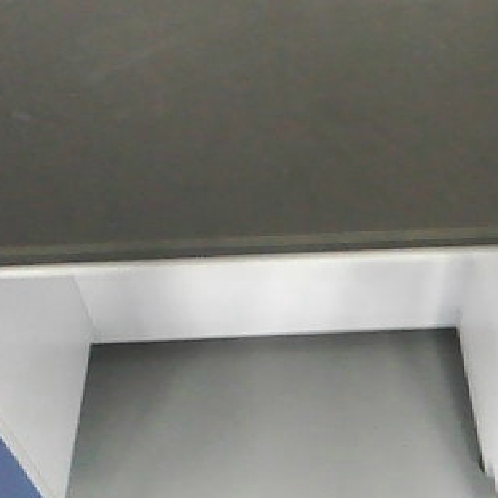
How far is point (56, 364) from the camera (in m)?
1.175
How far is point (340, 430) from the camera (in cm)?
138.7
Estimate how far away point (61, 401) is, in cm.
120.3
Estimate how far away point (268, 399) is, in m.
1.439
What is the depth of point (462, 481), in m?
1.337
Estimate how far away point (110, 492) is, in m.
1.333
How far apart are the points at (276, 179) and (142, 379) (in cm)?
85.8
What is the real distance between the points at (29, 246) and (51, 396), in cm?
55.5
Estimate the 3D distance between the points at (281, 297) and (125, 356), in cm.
34.4
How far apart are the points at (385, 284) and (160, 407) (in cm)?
46.7
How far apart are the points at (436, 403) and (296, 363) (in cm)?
27.0
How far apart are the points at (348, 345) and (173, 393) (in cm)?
33.5
